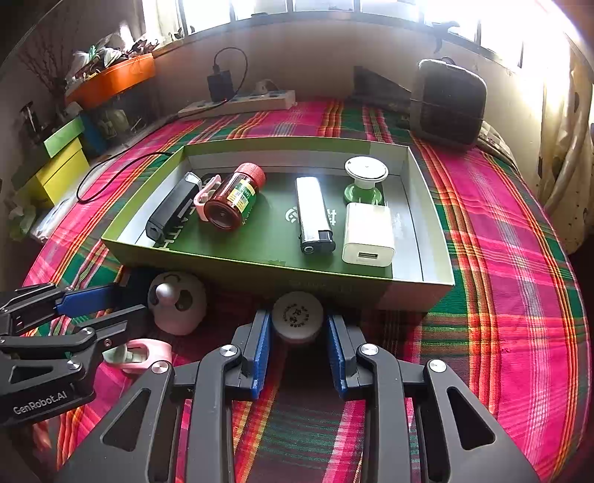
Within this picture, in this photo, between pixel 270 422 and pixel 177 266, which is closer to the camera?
pixel 270 422

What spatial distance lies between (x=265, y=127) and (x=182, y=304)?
0.935 ft

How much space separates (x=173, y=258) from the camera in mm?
123

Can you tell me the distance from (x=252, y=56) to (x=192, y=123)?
0.691 ft

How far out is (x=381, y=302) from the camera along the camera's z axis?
4.67 inches

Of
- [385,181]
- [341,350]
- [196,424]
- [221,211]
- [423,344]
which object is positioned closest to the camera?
[196,424]

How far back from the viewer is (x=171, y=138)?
34.2 cm

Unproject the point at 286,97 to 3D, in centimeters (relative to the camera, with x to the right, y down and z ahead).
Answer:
(-1.7, -28.6, 36.1)

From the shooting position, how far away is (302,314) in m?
0.111

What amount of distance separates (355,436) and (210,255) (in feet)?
0.492

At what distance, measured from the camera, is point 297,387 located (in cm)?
10.4

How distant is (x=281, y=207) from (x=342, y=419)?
0.521ft

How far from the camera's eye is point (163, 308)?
11.8cm

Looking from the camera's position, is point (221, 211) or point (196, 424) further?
point (221, 211)

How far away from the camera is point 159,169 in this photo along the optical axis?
0.191 meters

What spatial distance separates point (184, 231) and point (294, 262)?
0.328 feet

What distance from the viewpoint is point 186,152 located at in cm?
22.6

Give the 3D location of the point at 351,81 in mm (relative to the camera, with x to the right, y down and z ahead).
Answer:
(121, -362, 385)

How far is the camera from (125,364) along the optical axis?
92 millimetres

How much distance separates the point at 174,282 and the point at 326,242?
99 millimetres

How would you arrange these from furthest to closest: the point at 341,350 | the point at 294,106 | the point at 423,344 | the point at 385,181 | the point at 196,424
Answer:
the point at 294,106
the point at 385,181
the point at 423,344
the point at 341,350
the point at 196,424

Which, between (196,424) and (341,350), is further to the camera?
(341,350)

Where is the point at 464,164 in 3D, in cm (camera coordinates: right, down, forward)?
(23.8, -12.0, 24.0)
